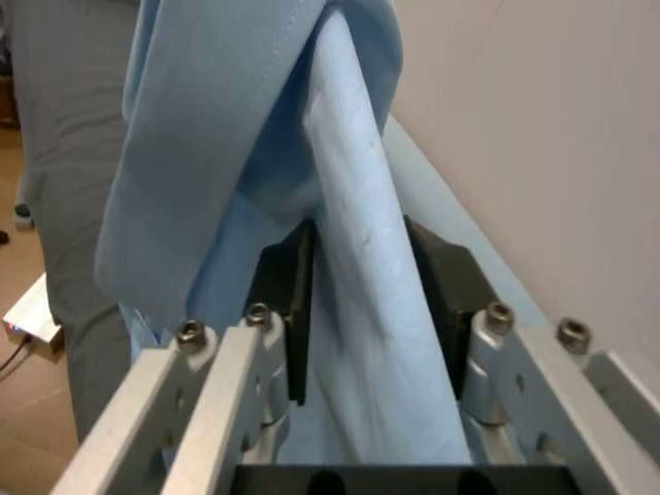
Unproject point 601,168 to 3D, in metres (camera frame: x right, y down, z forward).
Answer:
(0.445, -0.096, 0.537)

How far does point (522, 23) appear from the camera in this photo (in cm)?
58.7

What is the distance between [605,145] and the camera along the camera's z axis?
1.731 ft

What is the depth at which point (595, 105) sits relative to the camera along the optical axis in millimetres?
529

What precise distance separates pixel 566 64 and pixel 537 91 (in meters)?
0.049

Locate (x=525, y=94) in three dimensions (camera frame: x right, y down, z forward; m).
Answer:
(0.358, -0.207, 0.601)

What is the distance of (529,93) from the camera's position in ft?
1.959

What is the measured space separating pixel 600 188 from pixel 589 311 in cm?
16.5

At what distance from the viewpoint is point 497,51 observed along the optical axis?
0.625 meters

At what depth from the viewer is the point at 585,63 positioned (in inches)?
20.89

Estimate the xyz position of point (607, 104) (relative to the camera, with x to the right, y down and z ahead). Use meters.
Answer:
(0.438, -0.167, 0.518)

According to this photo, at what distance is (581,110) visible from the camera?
54.4cm

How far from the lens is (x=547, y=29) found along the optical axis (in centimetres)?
56.1

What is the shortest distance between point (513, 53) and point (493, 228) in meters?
0.249

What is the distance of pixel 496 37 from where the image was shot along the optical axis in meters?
0.623
